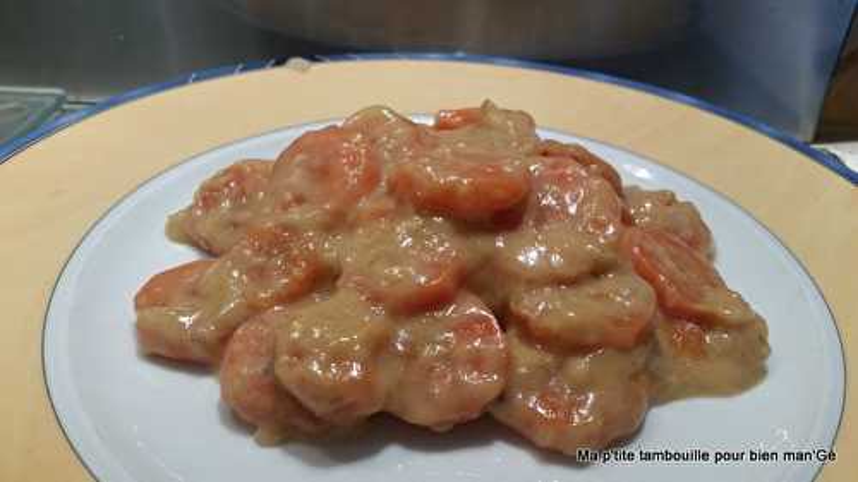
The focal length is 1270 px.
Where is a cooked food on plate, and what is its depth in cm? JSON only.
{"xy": [448, 283], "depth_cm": 27.9}
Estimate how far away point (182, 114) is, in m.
0.379
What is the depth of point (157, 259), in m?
0.326
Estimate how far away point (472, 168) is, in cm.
28.6
